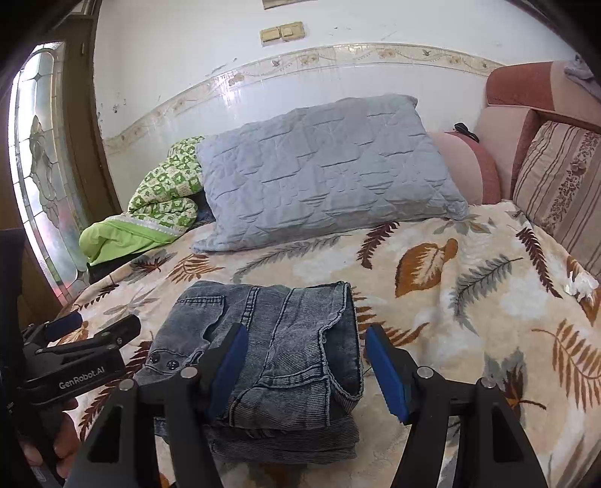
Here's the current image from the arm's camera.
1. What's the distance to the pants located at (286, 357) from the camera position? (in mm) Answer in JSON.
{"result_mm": 180}
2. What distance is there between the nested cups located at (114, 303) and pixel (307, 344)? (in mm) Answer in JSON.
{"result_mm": null}
